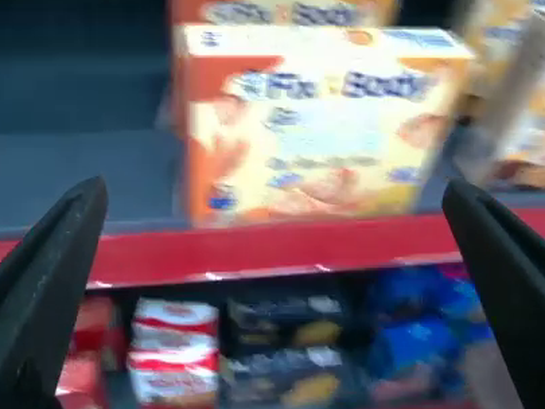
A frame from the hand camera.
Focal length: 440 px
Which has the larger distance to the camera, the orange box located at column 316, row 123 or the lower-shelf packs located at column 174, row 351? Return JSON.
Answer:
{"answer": "lower-shelf packs"}
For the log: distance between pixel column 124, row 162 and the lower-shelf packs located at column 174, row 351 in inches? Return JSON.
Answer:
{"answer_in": 11.0}
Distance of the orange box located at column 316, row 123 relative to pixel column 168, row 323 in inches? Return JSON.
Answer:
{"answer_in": 15.7}
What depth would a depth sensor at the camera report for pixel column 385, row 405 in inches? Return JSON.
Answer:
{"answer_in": 28.9}
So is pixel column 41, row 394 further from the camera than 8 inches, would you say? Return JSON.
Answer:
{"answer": false}
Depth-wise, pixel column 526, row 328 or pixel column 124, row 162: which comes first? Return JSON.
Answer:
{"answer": "pixel column 526, row 328"}
